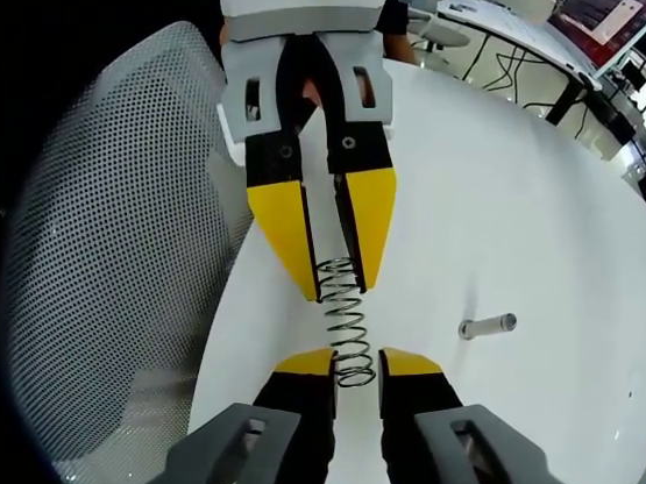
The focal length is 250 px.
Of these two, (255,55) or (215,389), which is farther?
(215,389)

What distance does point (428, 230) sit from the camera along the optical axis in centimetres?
20.1

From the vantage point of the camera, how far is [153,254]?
15.6cm

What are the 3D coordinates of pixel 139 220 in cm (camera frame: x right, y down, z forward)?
(-13.4, -1.5, 14.1)

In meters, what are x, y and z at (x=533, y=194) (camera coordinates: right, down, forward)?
(0.253, -0.059, 0.214)

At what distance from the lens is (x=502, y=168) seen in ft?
0.757

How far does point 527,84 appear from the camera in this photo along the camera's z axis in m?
1.660

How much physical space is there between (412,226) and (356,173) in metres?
0.123

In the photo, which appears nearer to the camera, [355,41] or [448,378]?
[355,41]

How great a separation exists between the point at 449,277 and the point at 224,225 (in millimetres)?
206

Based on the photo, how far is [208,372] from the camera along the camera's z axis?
162mm

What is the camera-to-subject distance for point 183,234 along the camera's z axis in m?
0.181

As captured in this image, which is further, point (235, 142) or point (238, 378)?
point (238, 378)

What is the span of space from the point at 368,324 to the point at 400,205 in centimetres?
10.9

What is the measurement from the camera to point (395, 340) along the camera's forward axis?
0.167 meters

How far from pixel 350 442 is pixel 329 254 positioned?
0.151 meters

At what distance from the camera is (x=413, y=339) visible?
166 mm
